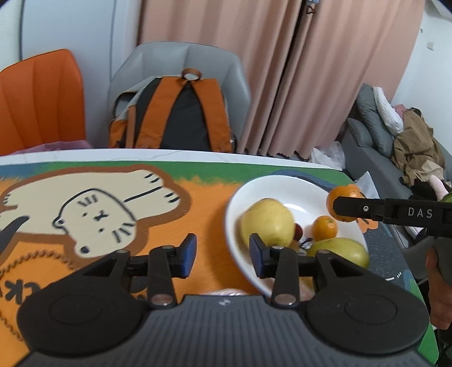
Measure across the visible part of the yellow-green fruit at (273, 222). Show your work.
Physical size ~ 6.1 cm
Opposite edges: (239, 222), (294, 222)
Apparent size = 294 - 239 = 55 px
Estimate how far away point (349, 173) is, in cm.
169.5
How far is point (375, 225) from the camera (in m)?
0.341
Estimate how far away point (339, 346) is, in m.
0.035
